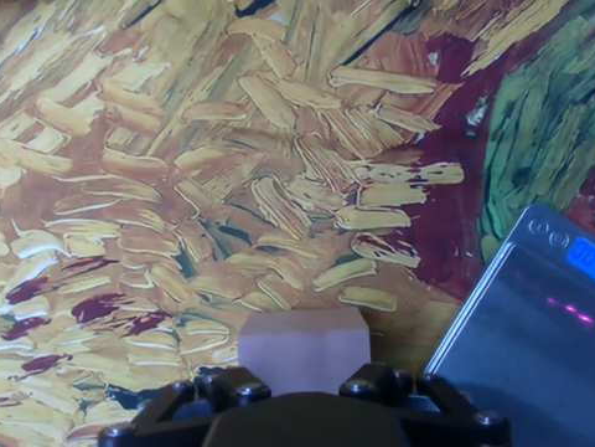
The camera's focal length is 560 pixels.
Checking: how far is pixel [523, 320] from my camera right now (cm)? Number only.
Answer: 29.4
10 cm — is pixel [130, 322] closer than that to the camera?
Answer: No
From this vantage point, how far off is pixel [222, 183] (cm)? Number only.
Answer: 30.9
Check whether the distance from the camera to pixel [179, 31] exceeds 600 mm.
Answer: No
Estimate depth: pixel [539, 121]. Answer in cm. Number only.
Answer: 30.4
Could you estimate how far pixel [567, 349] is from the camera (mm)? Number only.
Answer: 293
